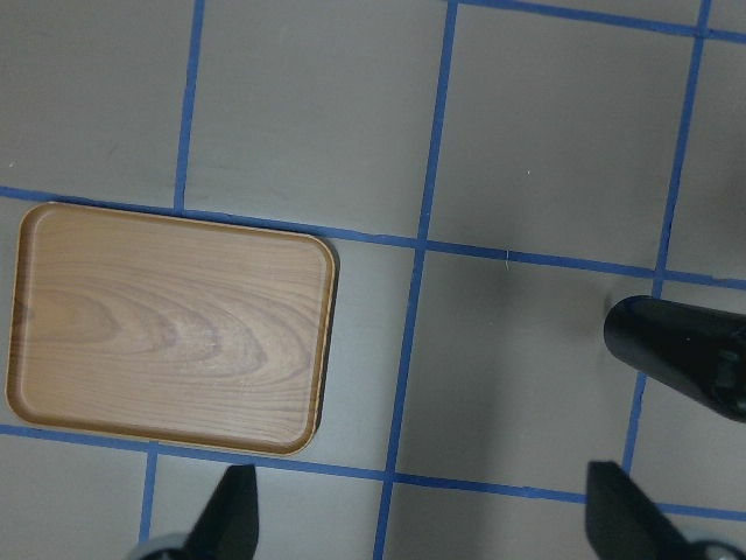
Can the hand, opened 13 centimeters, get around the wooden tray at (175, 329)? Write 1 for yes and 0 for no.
0

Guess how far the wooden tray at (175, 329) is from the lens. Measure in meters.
About 0.538 meters.

